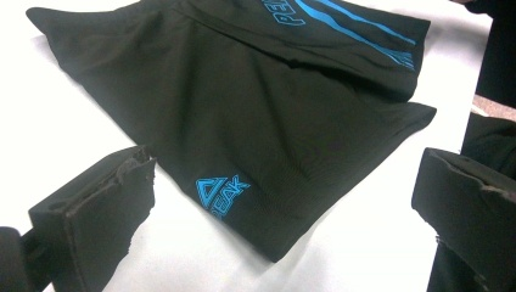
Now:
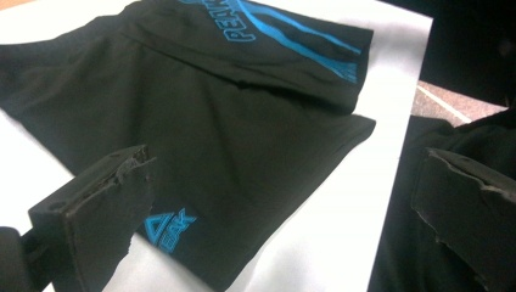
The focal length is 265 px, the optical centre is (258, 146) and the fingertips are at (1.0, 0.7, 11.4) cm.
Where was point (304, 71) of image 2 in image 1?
[359, 54]
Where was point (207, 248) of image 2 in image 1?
[261, 216]
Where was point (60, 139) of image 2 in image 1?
[115, 101]
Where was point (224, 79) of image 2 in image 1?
[275, 57]
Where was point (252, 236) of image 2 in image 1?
[307, 209]
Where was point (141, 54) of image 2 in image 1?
[193, 29]
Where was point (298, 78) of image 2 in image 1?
[353, 61]
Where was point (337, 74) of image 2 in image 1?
[394, 60]
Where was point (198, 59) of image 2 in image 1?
[249, 37]
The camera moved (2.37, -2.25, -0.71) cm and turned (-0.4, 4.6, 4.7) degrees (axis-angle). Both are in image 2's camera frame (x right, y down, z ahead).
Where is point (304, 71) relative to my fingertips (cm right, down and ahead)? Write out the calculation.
Same point in image 1: (359, 54)
Lens distortion: small
Without the rotation = (359, 54) rotated by (0.4, -4.6, -4.7) degrees = (328, 47)
Parallax in x = 328 − 304 = 24 px
Pixels from centre = 328 − 258 = 70 px
Depth = (focal length × move right − pixels from centre × move ahead) ÷ parallax = (265 × 2.37 − 70 × (-0.71)) ÷ 24 = (628.05 − (-49.7)) ÷ 24 = 677.75 ÷ 24 = 28.2 cm
Right of the camera = (x − centre x) × depth ÷ focal length = (304 − 258) × 28.2 ÷ 265 = 4.9 cm
Down from the camera = (y − centre y) × depth ÷ focal length = (71 − 146) × 28.2 ÷ 265 = -8.0 cm
Offset = (right, down, depth) − fingertips = (4.9, -8.0, 28.2) − (1.0, 0.7, 11.4) = (3.9, -8.7, 16.8) cm
Between the fingers? no
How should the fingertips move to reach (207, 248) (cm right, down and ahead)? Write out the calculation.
Same point in image 1: (261, 216)
Lens distortion: small
Without the rotation = (261, 216) rotated by (0.4, -4.6, -4.7) degrees = (245, 215)
Parallax in x = 245 − 207 = 38 px
Pixels from centre = 245 − 258 = -13 px
Depth = (focal length × move right − pixels from centre × move ahead) ÷ parallax = (265 × 2.37 − (-13) × (-0.71)) ÷ 38 = (628.05 − 9.23) ÷ 38 = 618.82 ÷ 38 = 16.3 cm
Right of the camera = (x − centre x) × depth ÷ focal length = (207 − 258) × 16.3 ÷ 265 = -3.1 cm
Down from the camera = (y − centre y) × depth ÷ focal length = (248 − 146) × 16.3 ÷ 265 = 6.3 cm
Offset = (right, down, depth) − fingertips = (-3.1, 6.3, 16.3) − (1.0, 0.7, 11.4) = (-4.1, 5.6, 4.9) cm
Between the fingers? no
